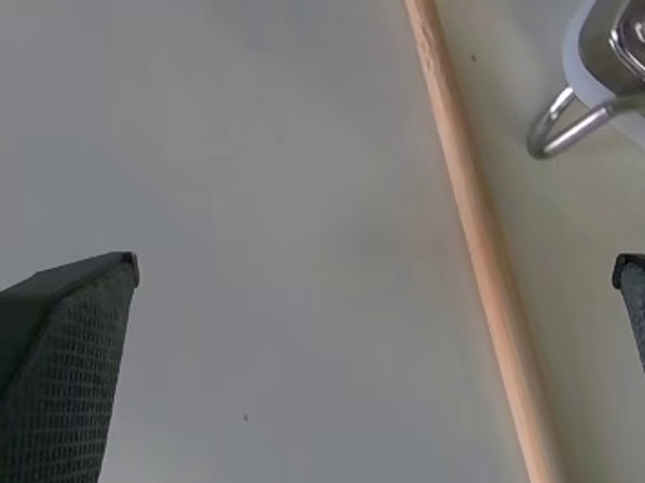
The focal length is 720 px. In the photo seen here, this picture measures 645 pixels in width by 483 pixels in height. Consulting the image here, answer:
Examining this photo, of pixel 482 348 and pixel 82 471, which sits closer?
pixel 82 471

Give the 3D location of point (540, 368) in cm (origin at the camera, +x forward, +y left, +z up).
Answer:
(14.0, -4.2, -2.5)

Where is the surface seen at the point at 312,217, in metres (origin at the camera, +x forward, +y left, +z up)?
(0.133, 0.002, 0.004)

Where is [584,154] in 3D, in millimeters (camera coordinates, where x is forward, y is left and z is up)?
(142, -51, 17)

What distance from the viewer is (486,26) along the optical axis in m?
0.138

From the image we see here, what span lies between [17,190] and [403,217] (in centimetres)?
6.9

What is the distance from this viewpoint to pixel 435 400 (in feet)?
0.449

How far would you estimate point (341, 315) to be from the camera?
0.134 meters

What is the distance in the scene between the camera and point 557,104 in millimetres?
141

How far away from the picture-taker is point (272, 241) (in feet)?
0.431

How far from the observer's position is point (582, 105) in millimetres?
141

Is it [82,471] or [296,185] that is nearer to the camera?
[82,471]

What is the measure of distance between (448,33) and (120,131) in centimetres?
6.4

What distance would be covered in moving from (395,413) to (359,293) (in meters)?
0.024

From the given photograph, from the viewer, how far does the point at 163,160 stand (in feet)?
0.420

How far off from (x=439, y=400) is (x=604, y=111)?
0.062 meters

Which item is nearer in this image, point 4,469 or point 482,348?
point 4,469

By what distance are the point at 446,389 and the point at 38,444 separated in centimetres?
8.6

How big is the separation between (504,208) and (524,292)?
17 mm

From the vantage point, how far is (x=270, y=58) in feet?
0.433

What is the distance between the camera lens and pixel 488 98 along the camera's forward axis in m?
0.138
